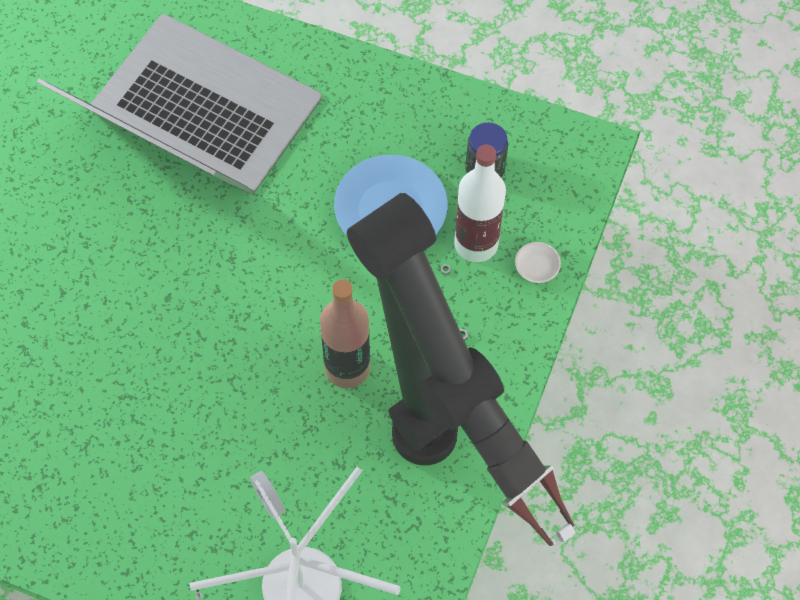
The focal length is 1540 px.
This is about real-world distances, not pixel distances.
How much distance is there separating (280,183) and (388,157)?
0.640ft

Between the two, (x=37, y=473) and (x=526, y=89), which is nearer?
(x=37, y=473)

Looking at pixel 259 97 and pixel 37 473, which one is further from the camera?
pixel 259 97

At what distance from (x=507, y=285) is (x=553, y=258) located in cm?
9.3

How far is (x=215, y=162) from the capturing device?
2.707 metres

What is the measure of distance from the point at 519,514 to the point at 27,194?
42.93 inches

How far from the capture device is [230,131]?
8.968 feet

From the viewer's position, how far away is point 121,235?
2.657 metres

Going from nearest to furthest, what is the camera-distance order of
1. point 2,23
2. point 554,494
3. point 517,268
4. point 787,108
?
point 554,494
point 517,268
point 2,23
point 787,108

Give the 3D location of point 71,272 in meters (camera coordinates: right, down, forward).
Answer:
(-0.560, -0.047, 2.626)

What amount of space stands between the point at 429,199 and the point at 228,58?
18.29 inches

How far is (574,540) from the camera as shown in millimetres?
3154

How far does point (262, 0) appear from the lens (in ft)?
12.216

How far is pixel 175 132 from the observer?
8.961 ft

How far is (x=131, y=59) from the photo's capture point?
9.179 feet

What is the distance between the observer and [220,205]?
2.684 meters

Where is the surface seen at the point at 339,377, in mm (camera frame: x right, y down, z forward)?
(-98, 126, 2500)
